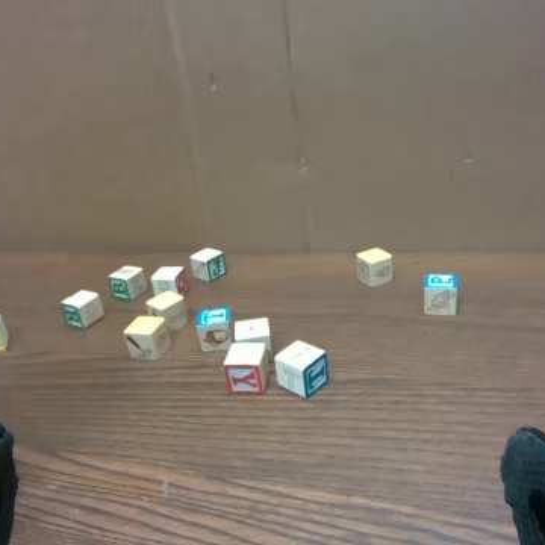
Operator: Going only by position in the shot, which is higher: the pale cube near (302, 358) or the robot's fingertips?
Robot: the pale cube near (302, 358)
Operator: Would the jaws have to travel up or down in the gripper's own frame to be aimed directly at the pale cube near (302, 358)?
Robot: down
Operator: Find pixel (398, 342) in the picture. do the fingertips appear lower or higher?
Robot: lower
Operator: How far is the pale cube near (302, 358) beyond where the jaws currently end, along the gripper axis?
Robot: 255 millimeters
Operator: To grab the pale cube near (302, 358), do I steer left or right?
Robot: right
